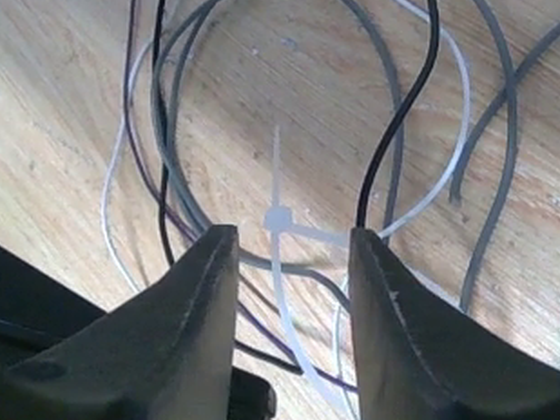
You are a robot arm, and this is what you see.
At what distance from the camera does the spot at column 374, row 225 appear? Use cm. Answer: 23.7 cm, roughly.
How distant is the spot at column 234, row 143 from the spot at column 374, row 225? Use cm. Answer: 6.7 cm or so.
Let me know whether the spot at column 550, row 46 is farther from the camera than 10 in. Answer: no
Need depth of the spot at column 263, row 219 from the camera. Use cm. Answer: I'd say 26.6 cm.
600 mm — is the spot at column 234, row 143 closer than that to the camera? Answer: yes
